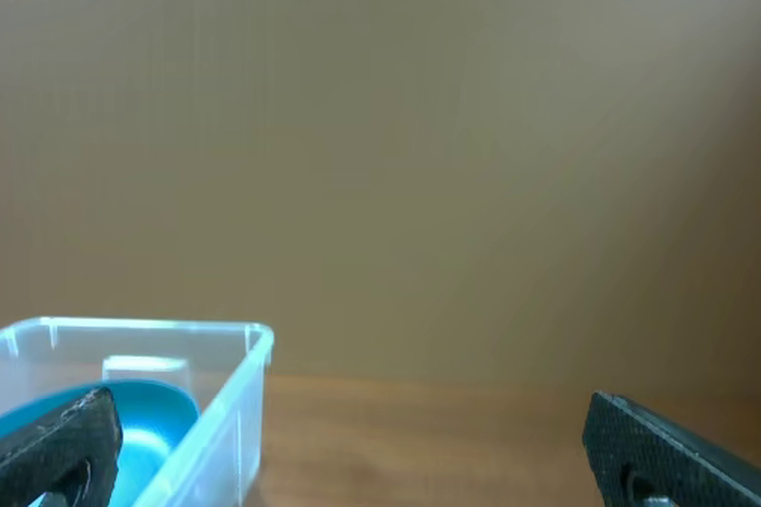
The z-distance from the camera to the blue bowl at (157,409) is 46 cm.
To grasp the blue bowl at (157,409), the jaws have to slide left.
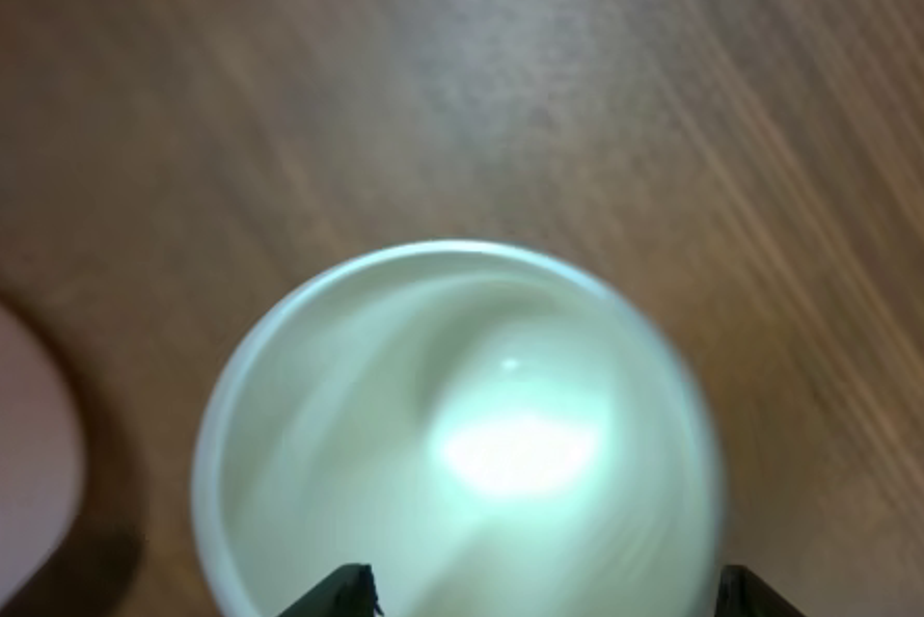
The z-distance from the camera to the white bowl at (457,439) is 18 cm.
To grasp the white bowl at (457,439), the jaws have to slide left.
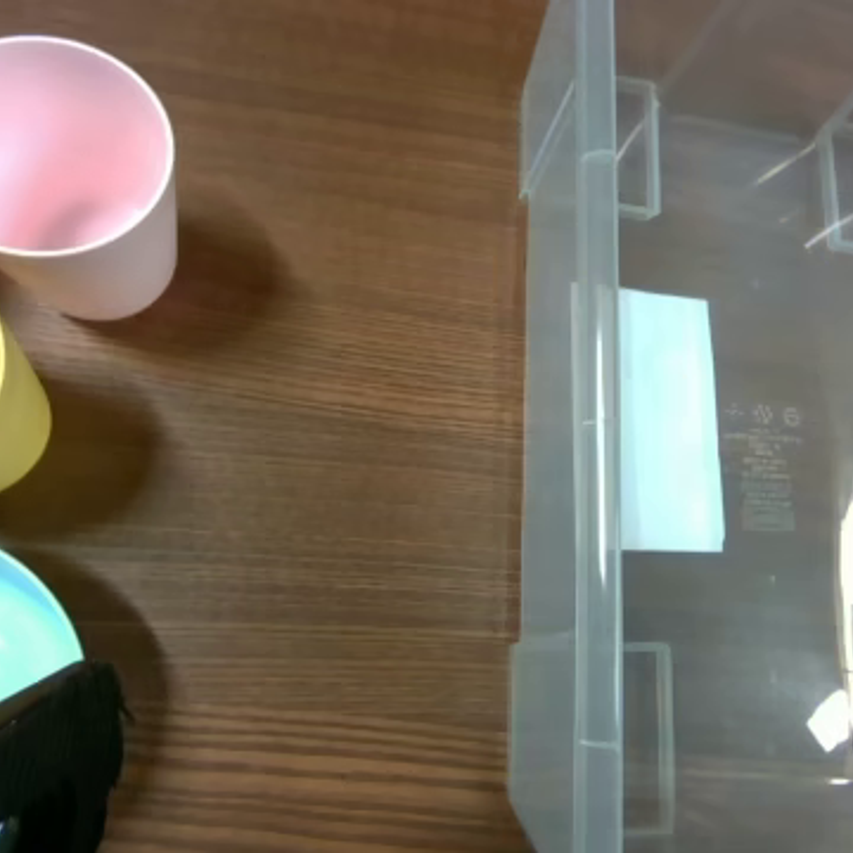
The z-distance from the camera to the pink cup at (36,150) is 28 cm.
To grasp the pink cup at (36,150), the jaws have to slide left.
